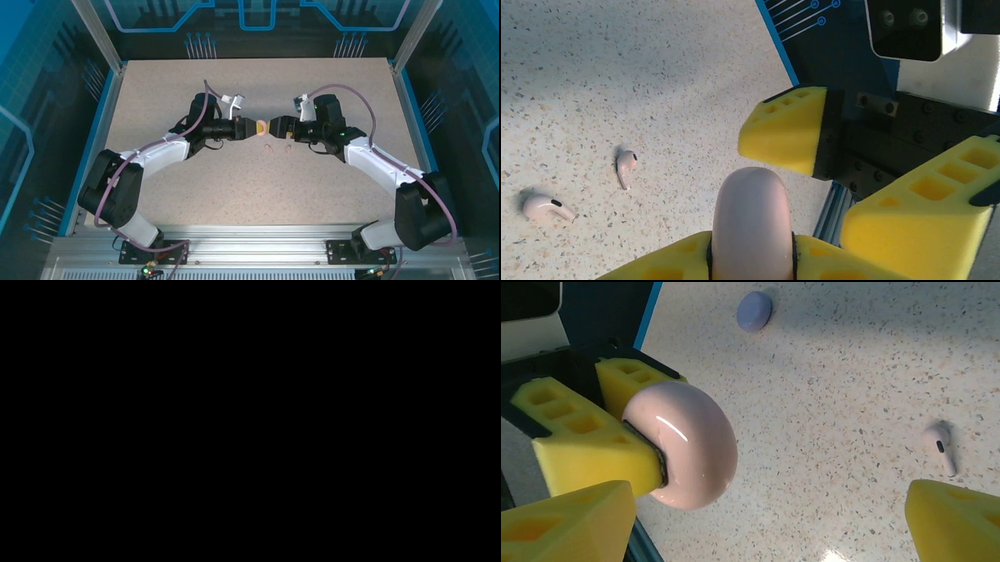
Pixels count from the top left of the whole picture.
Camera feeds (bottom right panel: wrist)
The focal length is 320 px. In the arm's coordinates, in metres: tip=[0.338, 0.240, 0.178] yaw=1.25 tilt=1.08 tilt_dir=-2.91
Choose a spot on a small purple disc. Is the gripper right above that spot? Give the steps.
Small purple disc: pixel (754, 310)
Where the gripper would land: (953, 500)
Offset right in the picture: about -0.160 m
Offset up in the picture: about 0.207 m
Picture right, in the arm's axes = (cos(yaw), sin(yaw)) = (cos(1.25), sin(1.25)) = (0.315, 0.949)
Picture up, in the arm's axes = (-sin(yaw), cos(yaw)) = (-0.949, 0.315)
Move = offset right * picture right + offset up * picture up = -0.160 * (0.315, 0.949) + 0.207 * (-0.949, 0.315) = (-0.247, -0.087) m
Goal = tip + move = (0.338, 0.240) + (-0.247, -0.087) = (0.091, 0.153) m
Distance to move = sqrt((-0.247)^2 + (-0.087)^2) = 0.262 m
Lined up (within 0.02 m)? 0.262 >= 0.02, so no
